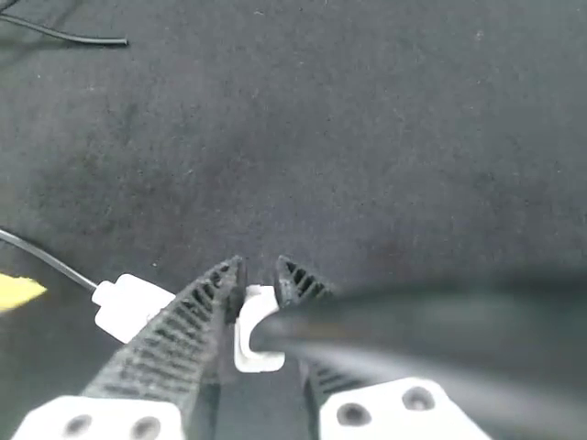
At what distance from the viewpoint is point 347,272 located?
0.749 feet

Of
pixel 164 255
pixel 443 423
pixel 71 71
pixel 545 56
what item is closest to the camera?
pixel 443 423

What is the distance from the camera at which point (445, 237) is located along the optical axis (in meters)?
0.24

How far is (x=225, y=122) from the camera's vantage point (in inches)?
9.67

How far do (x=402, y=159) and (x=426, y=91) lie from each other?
4.9cm

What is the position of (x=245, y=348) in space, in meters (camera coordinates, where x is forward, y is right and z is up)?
(0.114, -0.012, -0.037)

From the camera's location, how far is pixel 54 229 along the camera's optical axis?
0.22 meters

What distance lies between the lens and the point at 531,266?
237 mm

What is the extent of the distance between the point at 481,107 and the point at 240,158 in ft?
0.50

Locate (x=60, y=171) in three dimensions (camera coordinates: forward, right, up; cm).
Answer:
(23.1, -12.6, 2.3)

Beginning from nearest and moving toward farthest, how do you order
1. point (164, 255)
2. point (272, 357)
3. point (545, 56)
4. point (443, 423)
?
point (443, 423)
point (272, 357)
point (164, 255)
point (545, 56)

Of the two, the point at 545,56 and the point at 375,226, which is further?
the point at 545,56

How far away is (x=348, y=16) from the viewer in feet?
0.89

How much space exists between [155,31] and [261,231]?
0.14 m

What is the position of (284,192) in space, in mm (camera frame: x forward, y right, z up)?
(237, -2, 13)

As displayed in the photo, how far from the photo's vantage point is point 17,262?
0.711 feet

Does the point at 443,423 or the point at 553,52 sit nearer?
the point at 443,423

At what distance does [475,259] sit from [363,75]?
12.9 centimetres

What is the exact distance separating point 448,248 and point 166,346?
0.615ft

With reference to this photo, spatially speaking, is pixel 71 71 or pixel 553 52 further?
pixel 553 52

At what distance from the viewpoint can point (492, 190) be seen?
0.25m

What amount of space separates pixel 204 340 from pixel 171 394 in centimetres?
1.5

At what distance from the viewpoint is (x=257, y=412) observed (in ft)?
0.68
